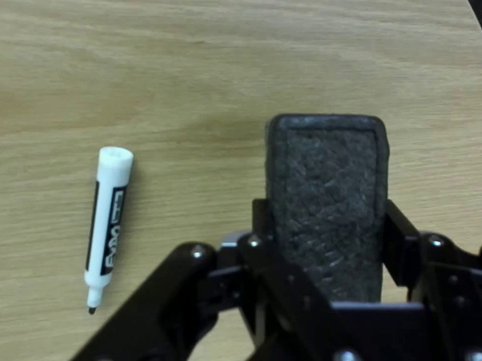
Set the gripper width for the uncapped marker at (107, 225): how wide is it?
1.6 centimeters
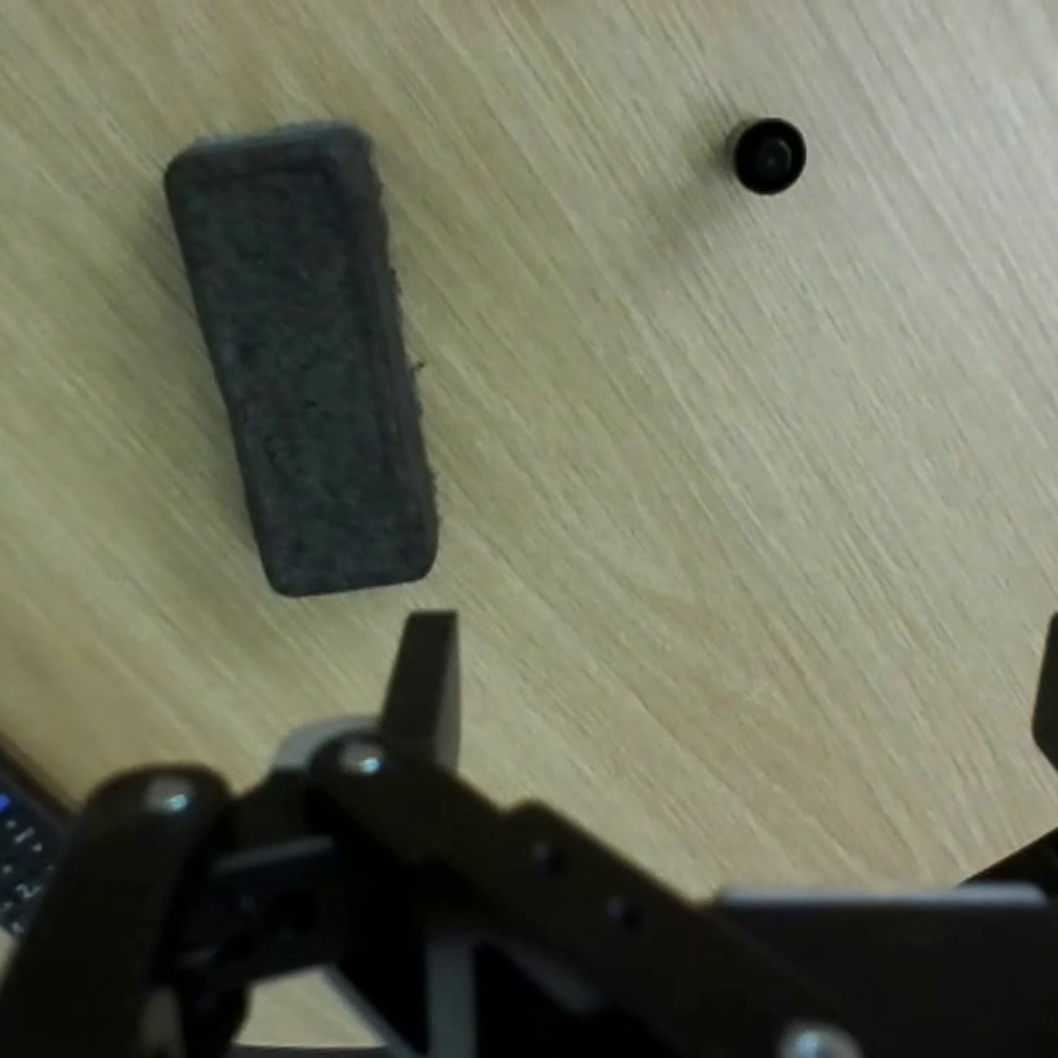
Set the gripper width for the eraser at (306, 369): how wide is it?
5.1 centimeters
